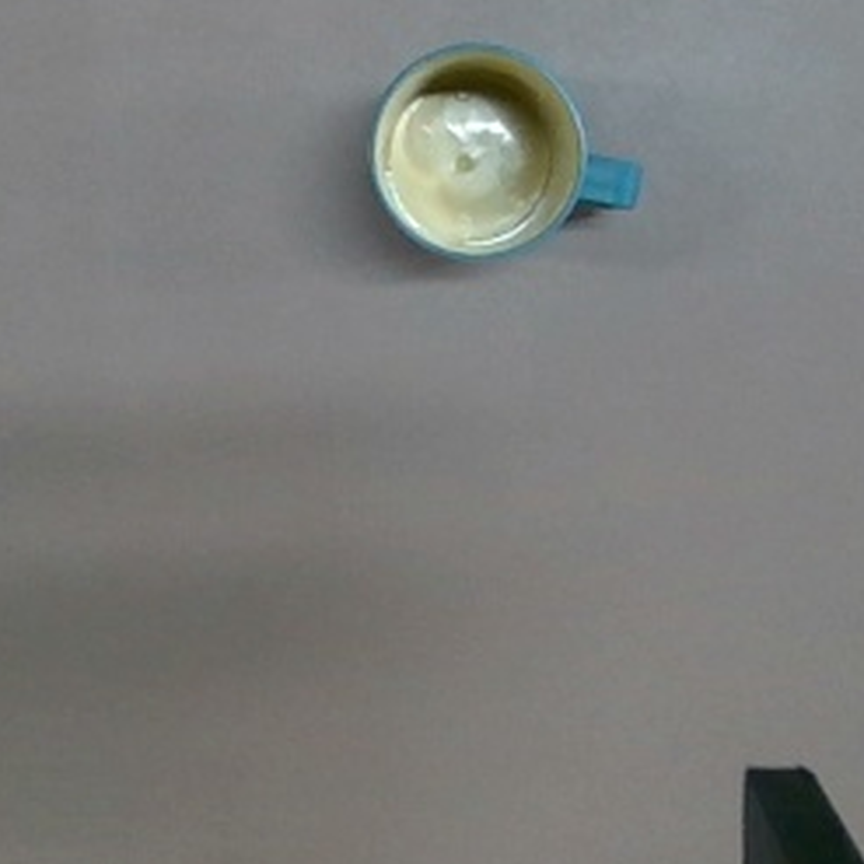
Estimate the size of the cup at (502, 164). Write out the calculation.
Real size ≈ 8.5 cm
Edges: (456, 46), (533, 242)
Size in pixels = √((533 - 456)² + (242 - 46)²) = 211 px
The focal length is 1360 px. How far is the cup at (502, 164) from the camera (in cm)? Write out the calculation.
Depth = focal length × real size / size in pixels = 1360 × 8.5 / 211 = 54.8 cm
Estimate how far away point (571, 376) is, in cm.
61.5
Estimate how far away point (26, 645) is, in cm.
62.2
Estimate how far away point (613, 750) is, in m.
0.629
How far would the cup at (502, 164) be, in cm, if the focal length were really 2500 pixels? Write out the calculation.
Depth = focal length × real size / size in pixels = 2500 × 8.5 / 211 = 100.7 cm
